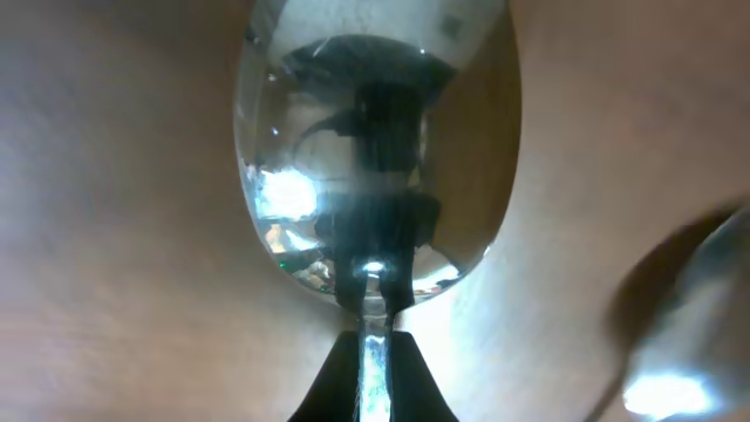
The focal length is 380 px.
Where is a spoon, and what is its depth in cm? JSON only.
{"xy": [379, 106], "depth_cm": 6.2}
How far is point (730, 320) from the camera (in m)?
0.10
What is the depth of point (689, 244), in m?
0.09
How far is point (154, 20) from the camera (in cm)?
6.0
